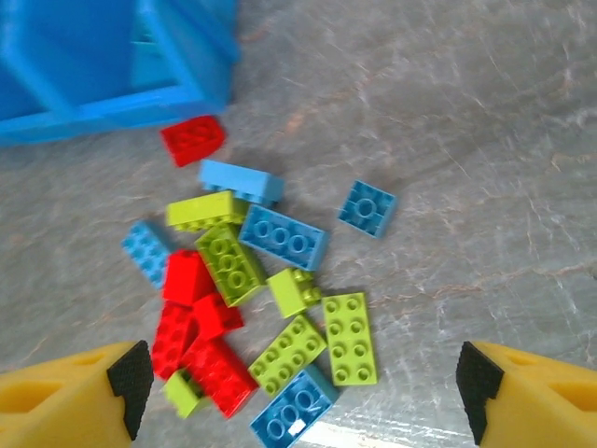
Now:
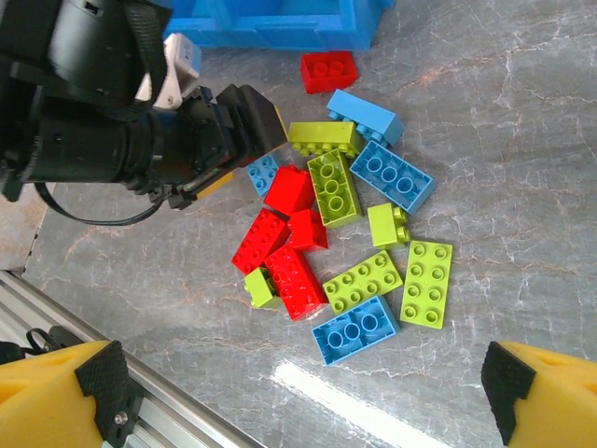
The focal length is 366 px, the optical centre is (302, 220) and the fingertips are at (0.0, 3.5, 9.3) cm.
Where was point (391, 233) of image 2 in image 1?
[297, 301]
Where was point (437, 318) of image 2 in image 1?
[369, 374]
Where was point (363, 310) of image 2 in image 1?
[294, 388]
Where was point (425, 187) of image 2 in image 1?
[319, 241]
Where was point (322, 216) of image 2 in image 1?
[226, 296]
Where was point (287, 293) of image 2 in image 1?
[214, 389]
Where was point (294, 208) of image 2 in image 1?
[194, 297]
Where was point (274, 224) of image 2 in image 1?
[180, 318]
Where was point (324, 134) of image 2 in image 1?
[203, 210]
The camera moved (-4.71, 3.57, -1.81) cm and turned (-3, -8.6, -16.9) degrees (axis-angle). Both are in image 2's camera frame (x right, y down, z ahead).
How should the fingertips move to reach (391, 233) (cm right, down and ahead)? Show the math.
Match in image 1: (297, 301)
Lens distortion: small
Corrected for the turn = (297, 301) rotated by (3, 8.6, 16.9) degrees = (331, 285)
Shift in x = 331 − 391 = -60 px
Pixels from centre = 331 − 302 = 29 px
Depth = (focal length × move right − pixels from centre × move ahead) ÷ shift = (366 × (-4.71) − 29 × (-1.81)) ÷ (-60) = (-1723.86 − (-52.49)) ÷ (-60) = -1671.37 ÷ (-60) = 27.9 cm
Right of the camera = (x − centre x) × depth ÷ focal length = (391 − 302) × 27.9 ÷ 366 = 6.8 cm
Down from the camera = (y − centre y) × depth ÷ focal length = (233 − 220) × 27.9 ÷ 366 = 1.0 cm
From the fingertips = (right, down, depth) − fingertips = (6.8, 1.0, 27.9) − (0.0, 3.5, 9.3) = (6.8, -2.5, 18.6) cm
Would closing now pinch that exact spot? no
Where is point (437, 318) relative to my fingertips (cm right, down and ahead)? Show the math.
Match in image 1: (369, 374)
Lens distortion: small
Corrected for the turn = (369, 374) rotated by (3, 8.6, 16.9) degrees = (379, 377)
Shift in y = 377 − 318 = 59 px
Pixels from centre = 377 − 220 = 157 px
Depth = (focal length × move down − pixels from centre × move ahead) ÷ shift = (366 × 3.57 − 157 × (-1.81)) ÷ 59 = (1306.62 − (-284.17)) ÷ 59 = 1590.79 ÷ 59 = 27.0 cm
Right of the camera = (x − centre x) × depth ÷ focal length = (437 − 302) × 27.0 ÷ 366 = 10.0 cm
Down from the camera = (y − centre y) × depth ÷ focal length = (318 − 220) × 27.0 ÷ 366 = 7.2 cm
From the fingertips = (right, down, depth) − fingertips = (10.0, 7.2, 27.0) − (0.0, 3.5, 9.3) = (10.0, 3.7, 17.7) cm
Would closing now pinch that exact spot? no
